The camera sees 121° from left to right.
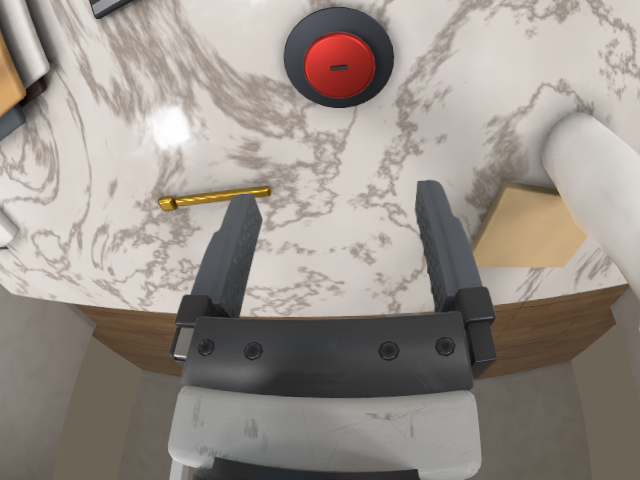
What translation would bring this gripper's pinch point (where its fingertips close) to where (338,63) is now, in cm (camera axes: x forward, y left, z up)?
(8.8, -0.8, 12.6)

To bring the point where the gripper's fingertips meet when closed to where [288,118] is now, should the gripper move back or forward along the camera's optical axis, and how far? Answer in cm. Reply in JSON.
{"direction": "forward", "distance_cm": 16.8}

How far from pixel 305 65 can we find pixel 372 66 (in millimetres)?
55

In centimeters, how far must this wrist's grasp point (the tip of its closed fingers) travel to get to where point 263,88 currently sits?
20.5

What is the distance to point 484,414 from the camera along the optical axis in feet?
12.473

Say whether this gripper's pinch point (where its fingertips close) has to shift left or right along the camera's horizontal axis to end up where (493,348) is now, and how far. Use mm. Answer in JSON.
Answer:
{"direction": "right", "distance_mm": 40}

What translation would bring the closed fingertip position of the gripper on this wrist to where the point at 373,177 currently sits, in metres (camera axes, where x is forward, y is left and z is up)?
(0.220, -0.056, 0.057)

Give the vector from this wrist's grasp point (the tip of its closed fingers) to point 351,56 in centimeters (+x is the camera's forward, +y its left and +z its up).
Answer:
(8.3, -1.9, 13.0)

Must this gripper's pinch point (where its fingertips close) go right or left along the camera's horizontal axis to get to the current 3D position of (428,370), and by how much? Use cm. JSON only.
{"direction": "right", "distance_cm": 1.7}

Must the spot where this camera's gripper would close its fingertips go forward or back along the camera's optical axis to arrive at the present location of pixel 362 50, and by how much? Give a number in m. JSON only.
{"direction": "forward", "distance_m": 0.078}

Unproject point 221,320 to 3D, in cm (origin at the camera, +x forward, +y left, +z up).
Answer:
(7.5, 2.6, -2.1)

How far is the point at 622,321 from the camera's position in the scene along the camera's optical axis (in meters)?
2.200

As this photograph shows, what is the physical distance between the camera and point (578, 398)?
3433mm

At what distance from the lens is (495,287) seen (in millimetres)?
511

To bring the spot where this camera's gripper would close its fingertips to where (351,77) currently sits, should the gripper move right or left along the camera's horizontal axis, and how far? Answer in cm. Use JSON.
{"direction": "right", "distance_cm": 2.0}

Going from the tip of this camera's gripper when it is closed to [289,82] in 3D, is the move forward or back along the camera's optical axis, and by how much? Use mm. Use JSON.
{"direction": "forward", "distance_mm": 138}

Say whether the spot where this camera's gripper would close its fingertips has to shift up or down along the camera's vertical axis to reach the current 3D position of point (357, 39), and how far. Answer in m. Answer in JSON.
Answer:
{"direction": "up", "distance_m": 0.141}

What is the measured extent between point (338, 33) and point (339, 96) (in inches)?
2.21

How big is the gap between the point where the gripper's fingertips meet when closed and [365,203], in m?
0.258

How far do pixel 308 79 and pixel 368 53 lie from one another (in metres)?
0.055
